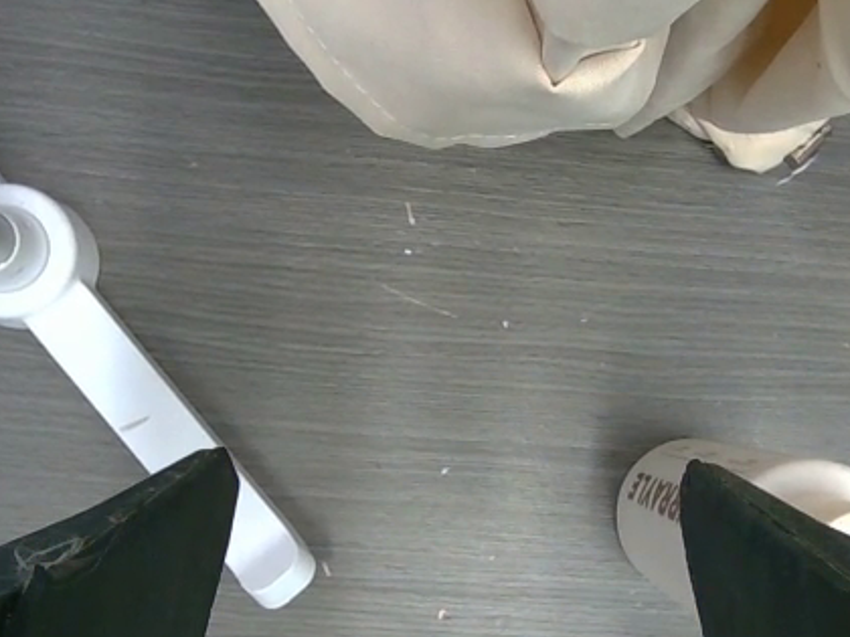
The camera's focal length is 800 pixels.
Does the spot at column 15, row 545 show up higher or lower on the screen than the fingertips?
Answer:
lower
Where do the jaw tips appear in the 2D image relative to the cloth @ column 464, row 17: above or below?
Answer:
below
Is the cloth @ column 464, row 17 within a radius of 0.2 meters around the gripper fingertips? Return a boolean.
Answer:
true
